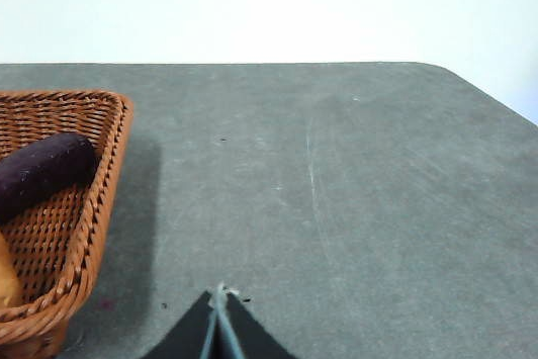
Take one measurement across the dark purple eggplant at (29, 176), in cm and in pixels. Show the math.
True span ≈ 4.1 cm
Endpoints: (17, 151), (41, 201)
Apparent span = sqrt((41 - 17)^2 + (201 - 151)^2) = 55 px
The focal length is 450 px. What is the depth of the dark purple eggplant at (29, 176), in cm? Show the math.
Distance = focal length * true span / apparent span = 450 * 4.1 / 55 = 33.5 cm
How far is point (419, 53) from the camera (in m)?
0.713
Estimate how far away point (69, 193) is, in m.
0.370
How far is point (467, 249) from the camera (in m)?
0.343
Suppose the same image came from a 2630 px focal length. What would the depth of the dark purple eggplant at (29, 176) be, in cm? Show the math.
Distance = focal length * true span / apparent span = 2630 * 4.1 / 55 = 196.1 cm
